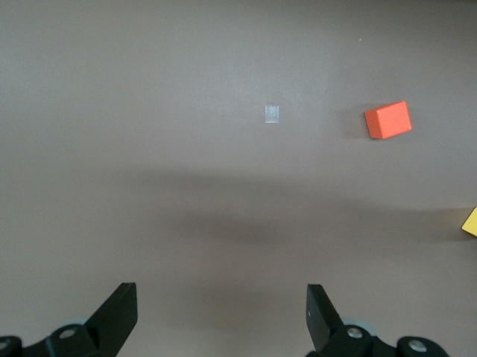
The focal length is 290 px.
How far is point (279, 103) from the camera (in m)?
0.51
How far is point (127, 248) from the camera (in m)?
0.55
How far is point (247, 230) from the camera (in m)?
0.55
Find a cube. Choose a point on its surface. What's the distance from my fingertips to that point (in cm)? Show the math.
Where the fingertips would meet: pixel (222, 290), depth ≈ 16.4 cm
Cube: pixel (388, 120), depth ≈ 46.5 cm
Forward = object depth - fingertip depth = 46.5 - 16.4 = 30.1 cm
Right of the fingertips ≈ 25.0 cm
Down from the fingertips ≈ -16.1 cm
Distance = √(forward² + right² + down²) = √(30.1² + 25.0² + (-16.1)²) = 42.3 cm
